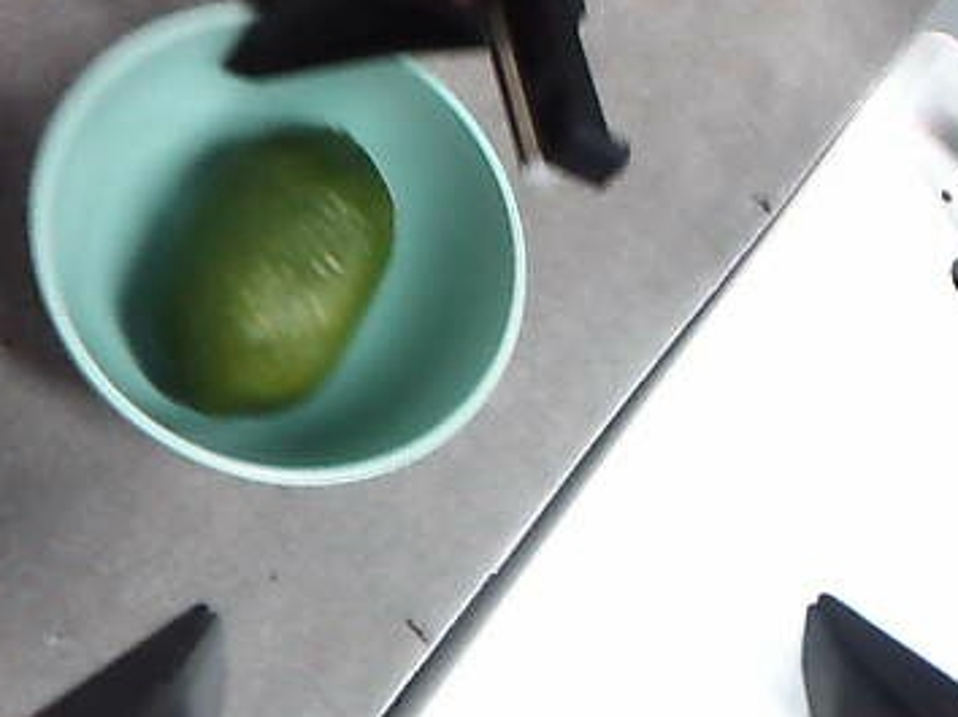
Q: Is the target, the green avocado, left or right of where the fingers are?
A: Left
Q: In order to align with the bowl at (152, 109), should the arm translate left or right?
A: Left
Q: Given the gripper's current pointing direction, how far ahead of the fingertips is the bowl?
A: 21.4 centimetres
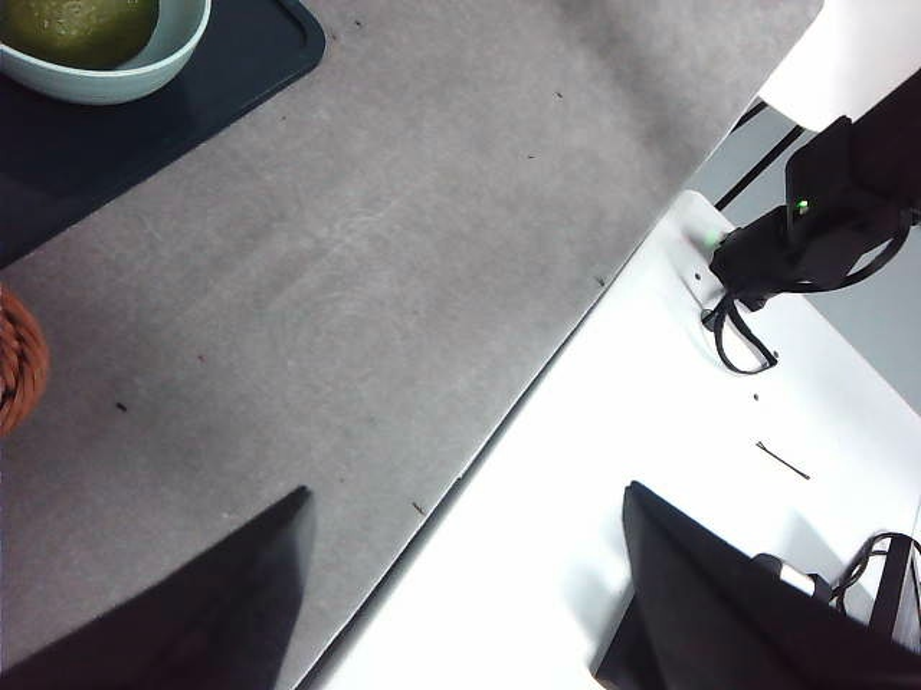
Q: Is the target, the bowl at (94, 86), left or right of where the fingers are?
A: Left
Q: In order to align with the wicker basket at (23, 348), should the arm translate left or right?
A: Left
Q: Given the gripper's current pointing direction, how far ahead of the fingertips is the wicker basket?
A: 13.2 centimetres
